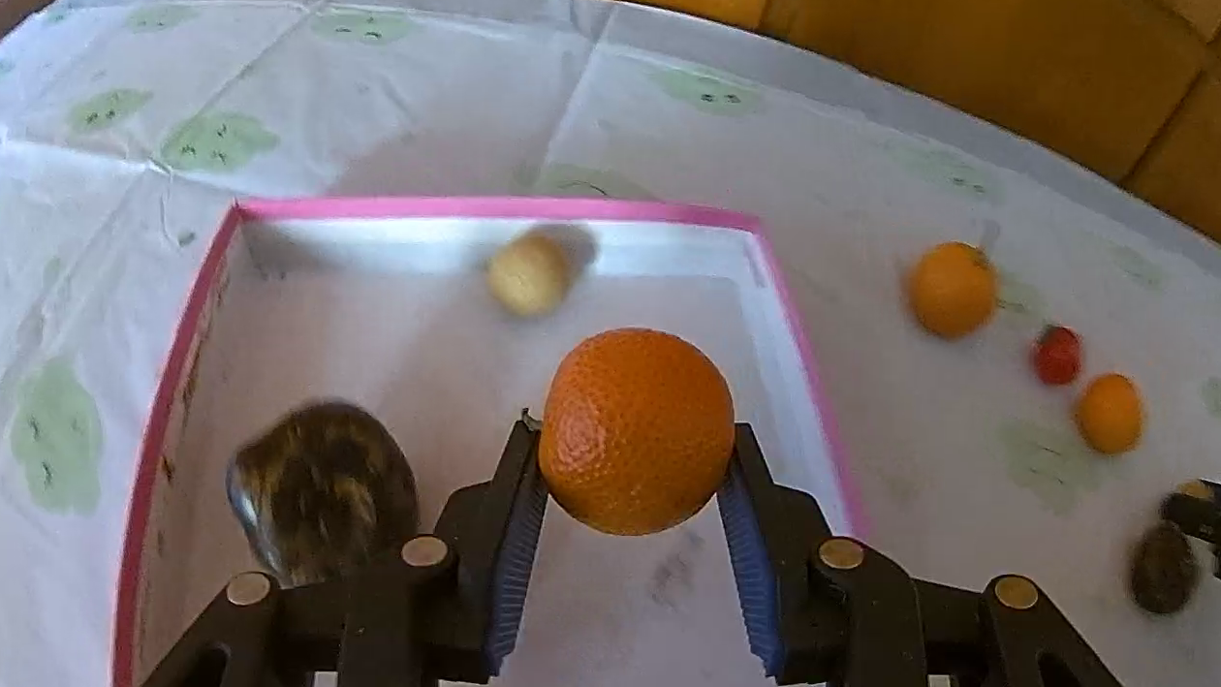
**Someone named the side of the tan round fruit seen at (x=529, y=272) that the red cherry tomato seen at (x=1057, y=351) is on and got it right. Which side did they name, left or right?**
right

**If the red cherry tomato seen at (x=1057, y=351) and the tan round fruit seen at (x=529, y=272) were both pushed leftward across the camera's view, which of the tan round fruit seen at (x=529, y=272) or the red cherry tomato seen at (x=1057, y=351) would be in the lead?**
the tan round fruit

